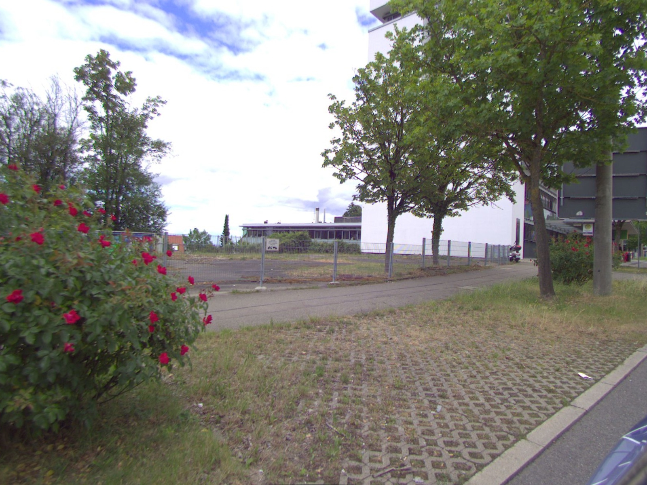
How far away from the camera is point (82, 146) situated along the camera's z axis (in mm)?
25819

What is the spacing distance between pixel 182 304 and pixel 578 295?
8.97 meters

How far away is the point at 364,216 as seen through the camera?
125 ft

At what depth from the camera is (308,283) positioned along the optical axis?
466 inches

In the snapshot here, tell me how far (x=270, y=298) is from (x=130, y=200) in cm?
2538

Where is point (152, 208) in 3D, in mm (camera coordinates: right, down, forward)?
(-13767, -2613, 31901)

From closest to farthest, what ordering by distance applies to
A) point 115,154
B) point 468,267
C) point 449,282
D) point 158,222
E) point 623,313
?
point 623,313
point 449,282
point 468,267
point 115,154
point 158,222

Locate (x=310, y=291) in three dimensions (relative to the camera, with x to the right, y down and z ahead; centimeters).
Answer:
(-32, 114, 971)

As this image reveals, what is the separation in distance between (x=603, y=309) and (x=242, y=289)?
774 cm

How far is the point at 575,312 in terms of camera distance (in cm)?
784

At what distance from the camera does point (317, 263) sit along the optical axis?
20.8 meters

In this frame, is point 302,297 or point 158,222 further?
point 158,222

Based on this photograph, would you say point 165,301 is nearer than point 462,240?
Yes

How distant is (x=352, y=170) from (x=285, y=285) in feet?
21.4

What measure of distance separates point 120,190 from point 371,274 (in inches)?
946

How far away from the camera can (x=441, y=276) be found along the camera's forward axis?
14.4m

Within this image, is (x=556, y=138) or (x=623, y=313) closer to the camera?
(x=623, y=313)

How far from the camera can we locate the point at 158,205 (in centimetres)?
3241

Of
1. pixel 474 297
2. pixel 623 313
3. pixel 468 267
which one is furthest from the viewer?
pixel 468 267

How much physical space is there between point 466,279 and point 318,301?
7105 millimetres

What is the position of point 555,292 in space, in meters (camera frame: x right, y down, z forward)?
(5.25, 1.08, 9.25)

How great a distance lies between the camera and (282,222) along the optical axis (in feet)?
219

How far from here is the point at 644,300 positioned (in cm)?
898
